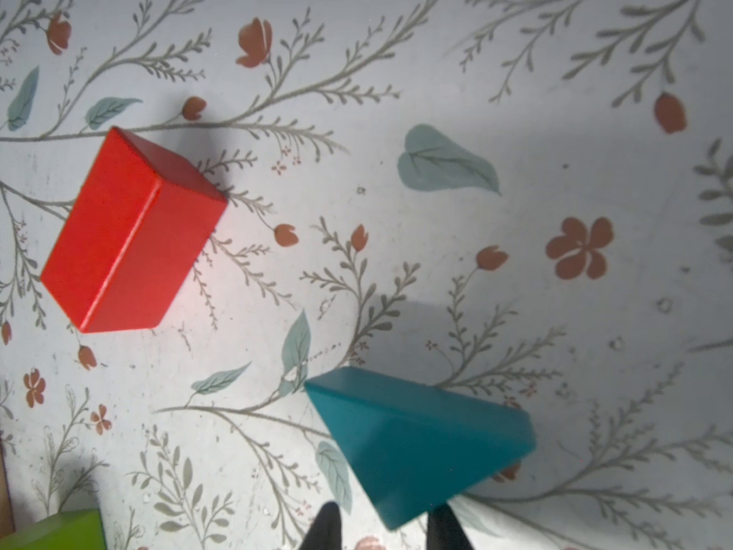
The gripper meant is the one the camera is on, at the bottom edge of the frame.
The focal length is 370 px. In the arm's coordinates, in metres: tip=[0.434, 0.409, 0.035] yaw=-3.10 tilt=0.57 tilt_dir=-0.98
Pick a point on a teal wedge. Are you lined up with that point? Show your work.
Teal wedge: pixel (418, 447)
Where the gripper would land: (390, 524)
Error right in the image ≈ 0.009 m
Error up in the image ≈ 0.023 m
Image right, in the arm's axes = (cos(yaw), sin(yaw)) = (cos(-3.10), sin(-3.10)) = (-0.999, -0.042)
Image up, in the arm's axes = (-sin(yaw), cos(yaw)) = (0.042, -0.999)
Move = error right · image right + error up · image up = 0.009 · (-0.999, -0.042) + 0.023 · (0.042, -0.999) = (-0.008, -0.023) m
New position = tip + move = (0.434, 0.409) + (-0.008, -0.023) = (0.426, 0.386) m
Distance to move = √((-0.008)² + (-0.023)²) = 0.024 m
Lined up (within 0.02 m)? 0.024 ≥ 0.02, so no
